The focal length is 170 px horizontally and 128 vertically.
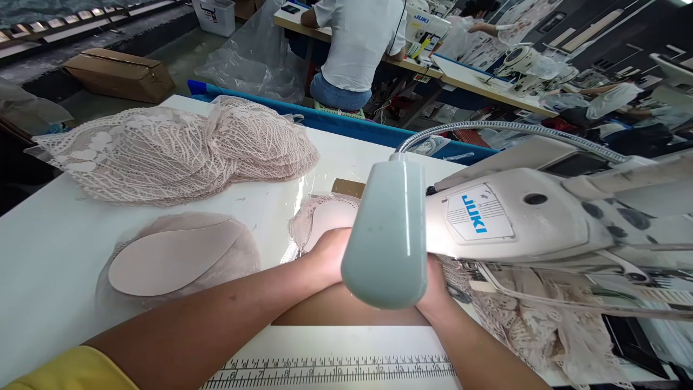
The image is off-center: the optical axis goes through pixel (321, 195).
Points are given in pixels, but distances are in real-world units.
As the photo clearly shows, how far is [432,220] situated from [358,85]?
104.4 centimetres

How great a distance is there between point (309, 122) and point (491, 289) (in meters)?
0.596

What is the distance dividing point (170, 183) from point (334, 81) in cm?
100.5

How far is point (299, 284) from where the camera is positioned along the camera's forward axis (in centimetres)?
17.5

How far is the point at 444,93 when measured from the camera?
1276 millimetres

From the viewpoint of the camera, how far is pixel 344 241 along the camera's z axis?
211 mm

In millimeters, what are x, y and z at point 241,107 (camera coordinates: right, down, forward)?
(-123, -179, 259)

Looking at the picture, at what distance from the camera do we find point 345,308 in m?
0.205

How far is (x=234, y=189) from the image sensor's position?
0.886 ft

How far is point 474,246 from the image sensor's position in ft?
0.398

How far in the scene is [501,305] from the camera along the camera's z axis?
0.242 metres

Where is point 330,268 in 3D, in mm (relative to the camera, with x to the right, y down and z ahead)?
(10, 110, 191)

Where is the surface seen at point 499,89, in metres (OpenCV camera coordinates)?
(1.289, -1.012, 1.211)

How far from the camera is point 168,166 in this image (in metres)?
0.200

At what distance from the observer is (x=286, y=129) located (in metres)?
0.288
